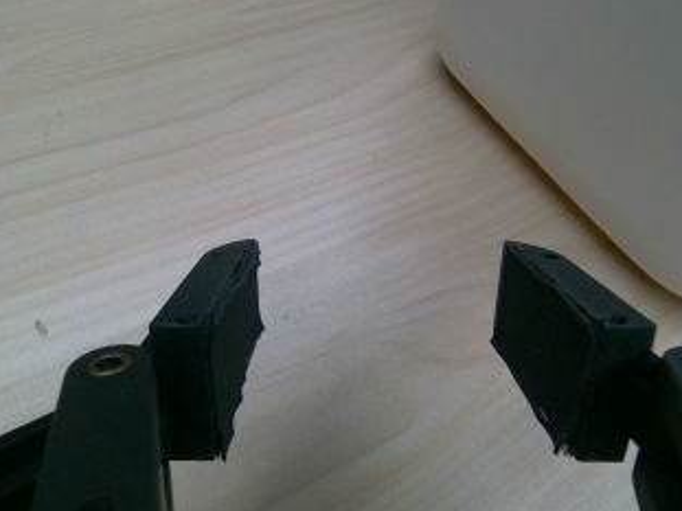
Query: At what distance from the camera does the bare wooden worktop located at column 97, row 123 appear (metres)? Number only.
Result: 0.176
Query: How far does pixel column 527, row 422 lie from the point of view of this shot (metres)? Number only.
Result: 0.132
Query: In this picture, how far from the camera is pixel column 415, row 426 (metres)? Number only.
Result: 0.129
